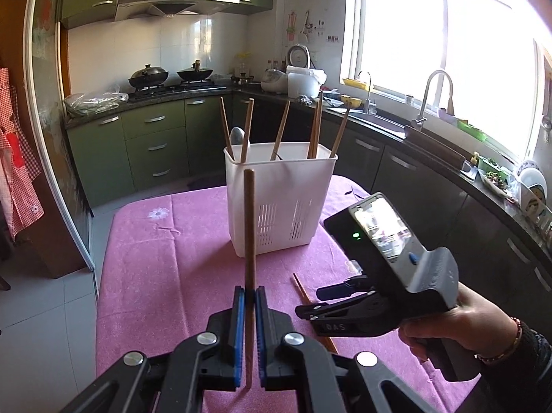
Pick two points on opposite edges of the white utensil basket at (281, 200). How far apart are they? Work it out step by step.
True size: about 16.0 cm
Edges: (279, 143), (286, 248)
Apparent size = sqrt((286 - 279)^2 + (248 - 143)^2) = 105 px
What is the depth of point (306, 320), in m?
0.28
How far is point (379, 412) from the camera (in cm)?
4.2
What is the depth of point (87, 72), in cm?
120.0
